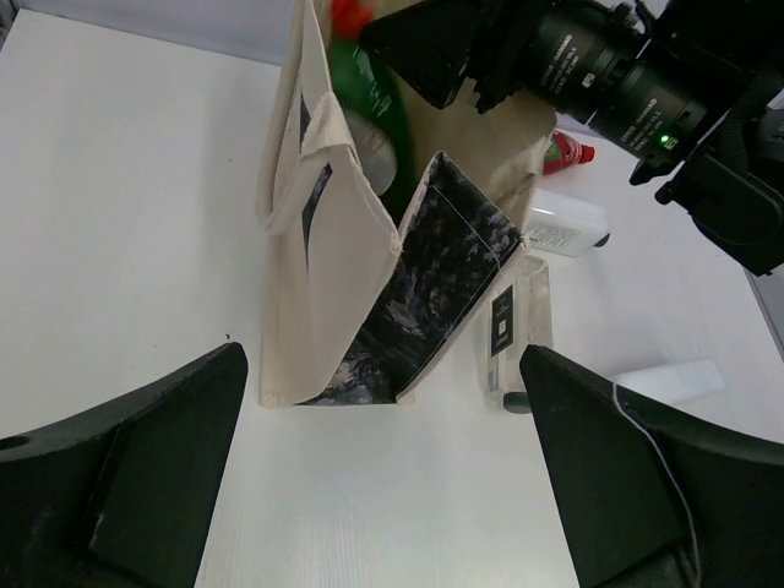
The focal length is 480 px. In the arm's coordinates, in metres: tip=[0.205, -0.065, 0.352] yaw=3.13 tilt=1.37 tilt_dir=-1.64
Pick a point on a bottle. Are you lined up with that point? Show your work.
Bottle: at (363, 82)
Spot straight below the gripper: (277, 487)
Gap right in the image ≈ 0.002 m
Gap up in the image ≈ 0.232 m
Image right, in the arm's axes = (cos(yaw), sin(yaw)) = (cos(3.13), sin(3.13)) = (-1.000, 0.012)
Image up, in the arm's axes = (-sin(yaw), cos(yaw)) = (-0.012, -1.000)
Move = gap right × image right + gap up × image up = 0.002 × (-1.000, 0.012) + 0.232 × (-0.012, -1.000) = (-0.005, -0.232) m
Target = tip + move = (0.205, -0.065) + (-0.005, -0.232) = (0.200, -0.297) m
Length of the move = √((-0.005)² + (-0.232)²) = 0.232 m
Lined up (within 0.02 m)? 0.232 ≥ 0.02, so no
